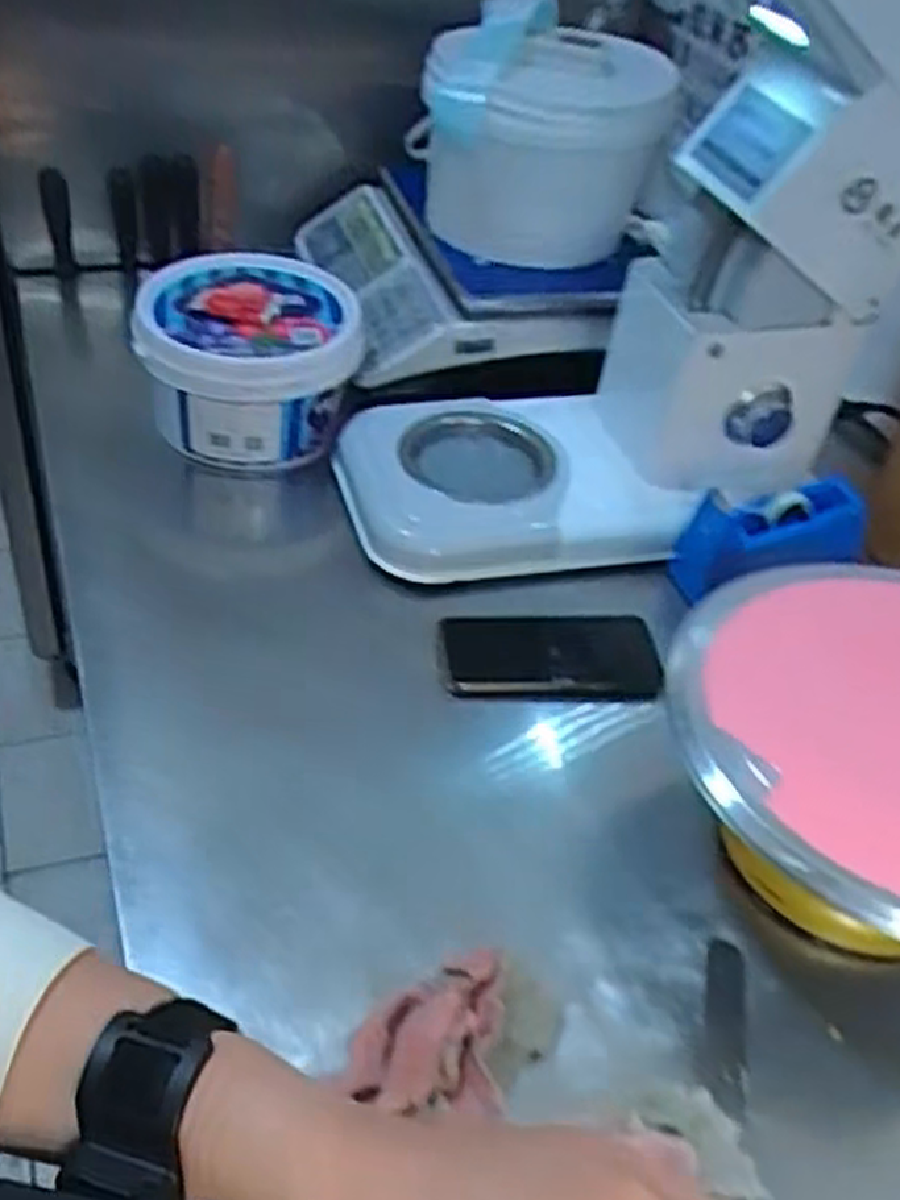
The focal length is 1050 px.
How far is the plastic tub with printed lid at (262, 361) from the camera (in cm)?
100.0
